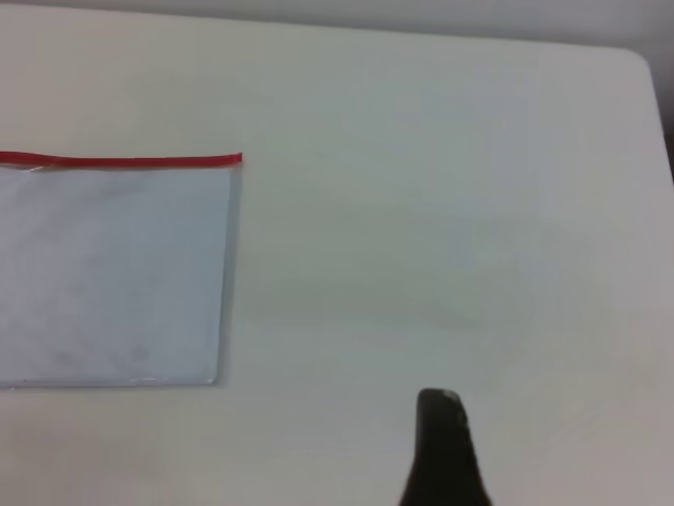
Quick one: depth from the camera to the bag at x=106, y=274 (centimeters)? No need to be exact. around 58cm
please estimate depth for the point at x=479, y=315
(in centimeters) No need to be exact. around 56cm
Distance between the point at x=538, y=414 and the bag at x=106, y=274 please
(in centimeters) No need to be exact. around 39cm
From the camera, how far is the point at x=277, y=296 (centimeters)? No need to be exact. around 57cm
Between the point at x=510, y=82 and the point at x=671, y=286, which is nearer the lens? the point at x=671, y=286
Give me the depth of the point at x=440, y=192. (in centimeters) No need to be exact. around 62cm
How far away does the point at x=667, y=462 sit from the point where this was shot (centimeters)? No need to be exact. around 50cm
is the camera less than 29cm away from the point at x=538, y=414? no
